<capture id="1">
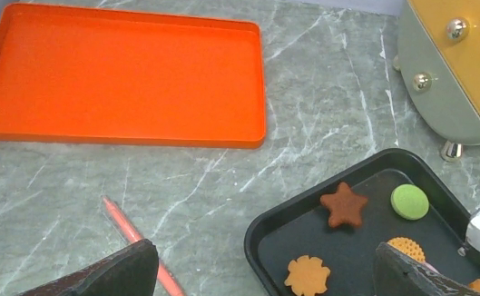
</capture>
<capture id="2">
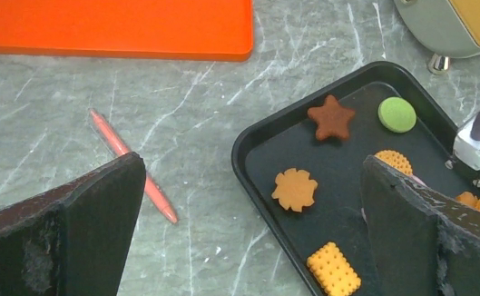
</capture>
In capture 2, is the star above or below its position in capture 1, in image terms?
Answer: Above.
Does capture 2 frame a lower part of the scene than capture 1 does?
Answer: Yes.
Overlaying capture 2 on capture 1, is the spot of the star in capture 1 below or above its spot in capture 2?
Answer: Below.
